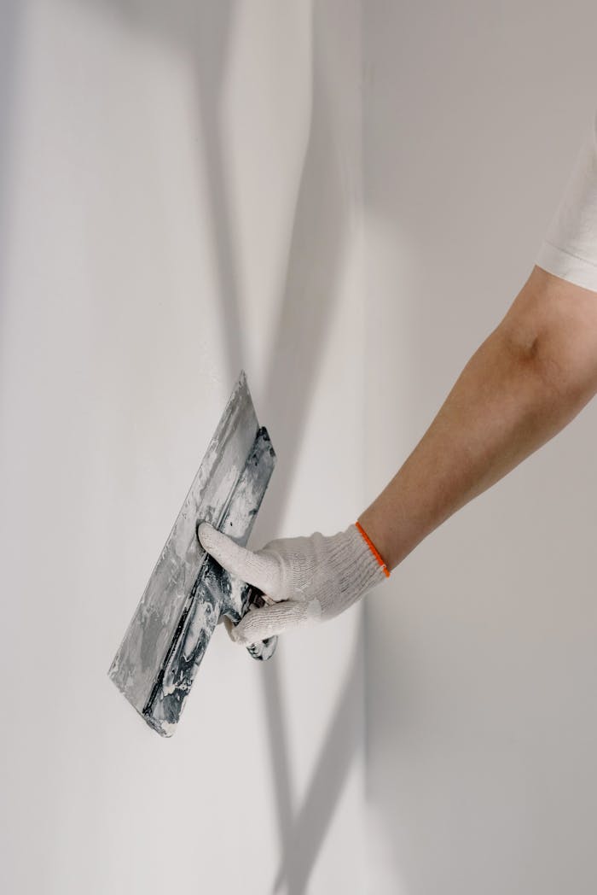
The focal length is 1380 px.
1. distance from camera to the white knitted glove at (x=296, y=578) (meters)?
Approximately 1.270 m.
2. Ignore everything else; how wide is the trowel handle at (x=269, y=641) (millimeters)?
About 39 mm.
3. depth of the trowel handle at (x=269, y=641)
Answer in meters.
1.340 m from the camera.
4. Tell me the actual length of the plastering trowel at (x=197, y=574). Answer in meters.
It comes to about 0.303 m.
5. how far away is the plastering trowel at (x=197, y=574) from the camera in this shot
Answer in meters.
About 1.178 m from the camera.
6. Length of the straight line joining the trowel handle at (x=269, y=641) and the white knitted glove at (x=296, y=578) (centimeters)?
About 10.1 cm.
